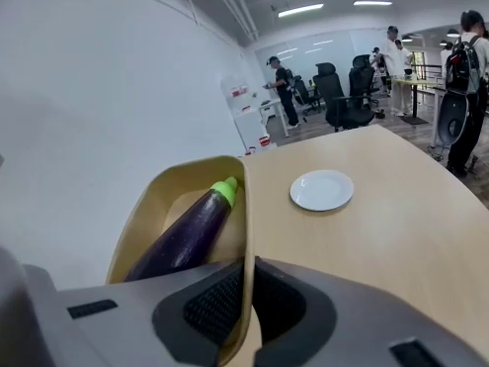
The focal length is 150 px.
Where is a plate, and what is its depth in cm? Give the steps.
Location: (320, 190)
Endpoints: (289, 190), (354, 190)
Apparent size = 354 - 289 = 65 px
True size ≈ 15.2 cm
Depth = focal length * true size / apparent size = 150 * 15.2 / 65 = 35.1 cm
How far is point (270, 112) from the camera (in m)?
4.586
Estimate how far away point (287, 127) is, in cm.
324.2
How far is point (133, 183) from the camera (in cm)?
50.1
